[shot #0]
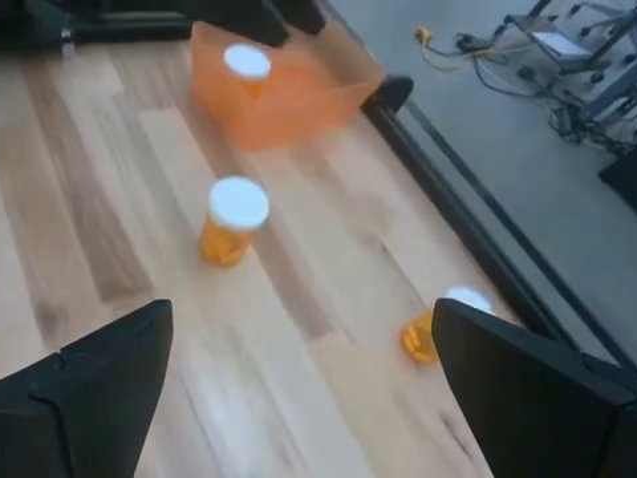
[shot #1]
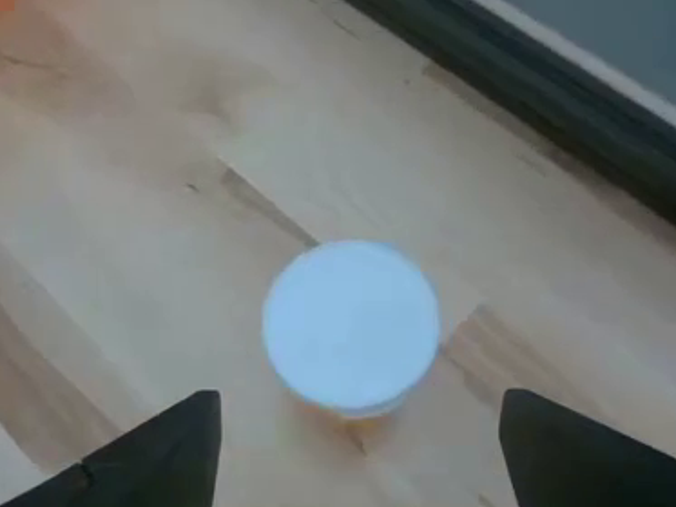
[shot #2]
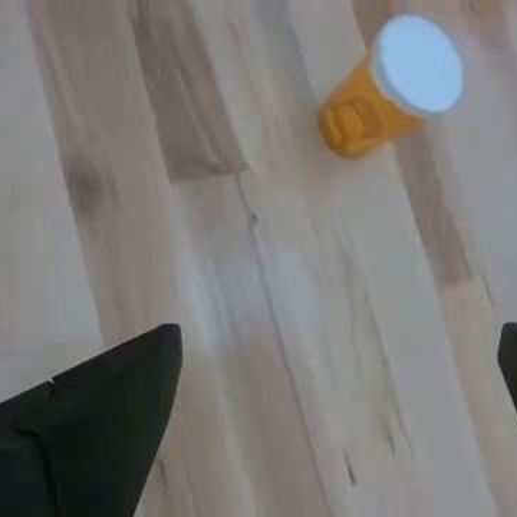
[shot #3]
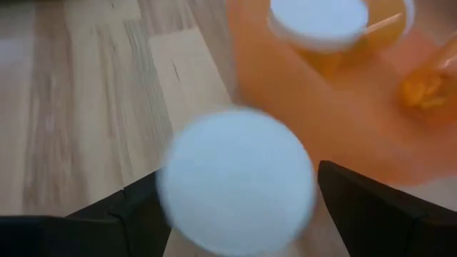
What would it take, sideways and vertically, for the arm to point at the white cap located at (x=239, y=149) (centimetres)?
0.7 cm to the left, 2.5 cm up
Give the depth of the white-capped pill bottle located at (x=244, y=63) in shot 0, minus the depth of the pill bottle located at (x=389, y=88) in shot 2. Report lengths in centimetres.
20.5 cm
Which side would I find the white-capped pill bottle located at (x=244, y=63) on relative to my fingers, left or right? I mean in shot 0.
left
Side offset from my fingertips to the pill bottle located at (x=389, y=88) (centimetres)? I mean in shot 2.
2.8 cm to the right
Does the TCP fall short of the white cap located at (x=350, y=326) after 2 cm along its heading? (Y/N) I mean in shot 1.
Y
